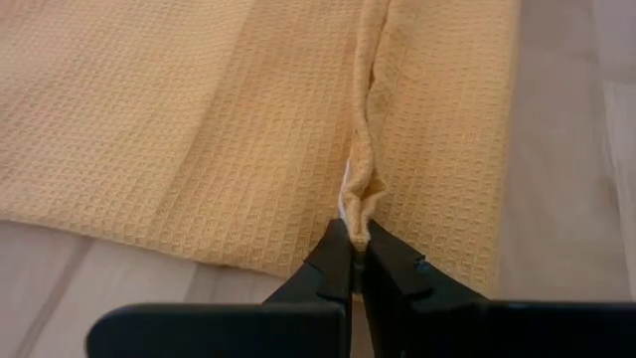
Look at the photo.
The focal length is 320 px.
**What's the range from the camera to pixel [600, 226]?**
11.2 cm

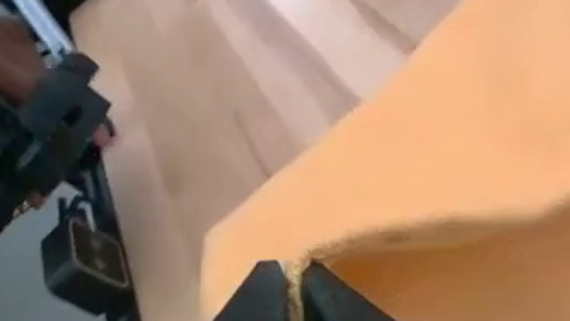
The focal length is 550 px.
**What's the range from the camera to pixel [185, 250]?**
34.4 cm

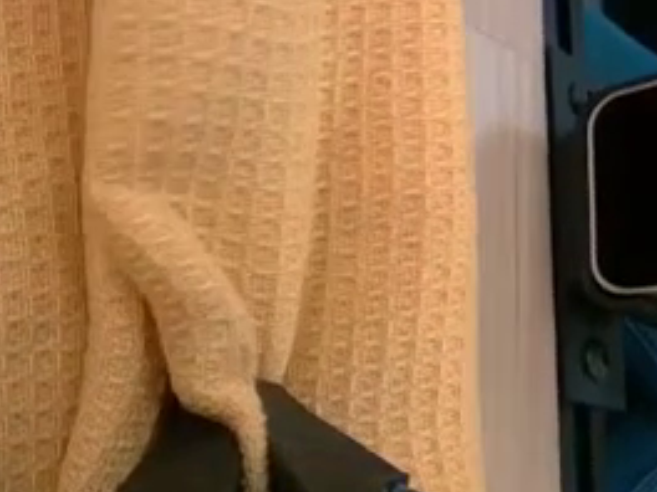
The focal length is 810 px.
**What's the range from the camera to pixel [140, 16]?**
9.7 cm

